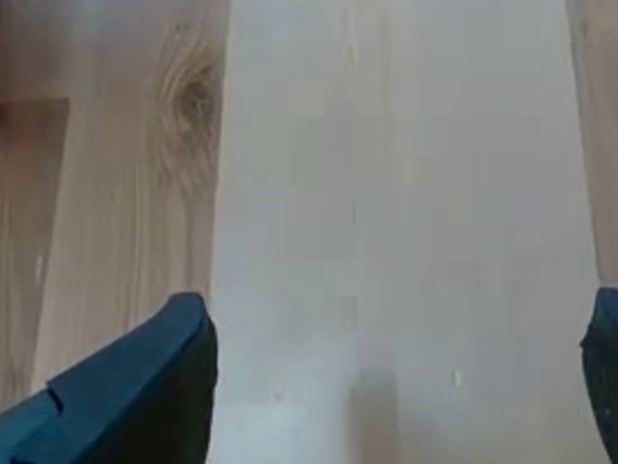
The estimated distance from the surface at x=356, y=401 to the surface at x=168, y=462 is 8 centimetres.
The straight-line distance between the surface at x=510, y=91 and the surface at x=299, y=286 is 7 centimetres.
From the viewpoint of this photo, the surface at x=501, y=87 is 18 centimetres away.
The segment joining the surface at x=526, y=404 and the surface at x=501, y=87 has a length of 7 centimetres.
